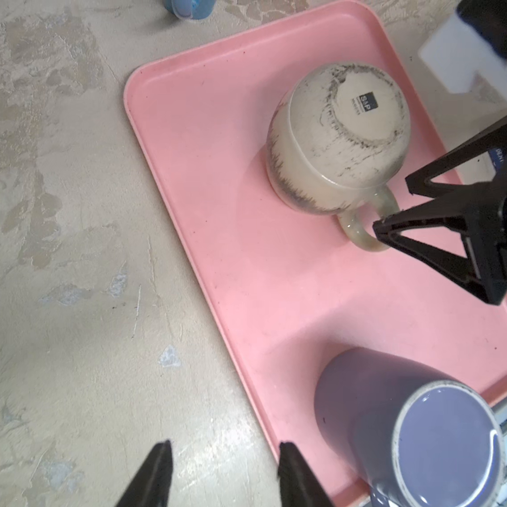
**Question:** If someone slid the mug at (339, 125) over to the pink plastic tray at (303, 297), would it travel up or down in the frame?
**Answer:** down

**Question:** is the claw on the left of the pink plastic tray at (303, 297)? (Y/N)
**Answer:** Y

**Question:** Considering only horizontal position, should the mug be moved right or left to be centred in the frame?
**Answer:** left

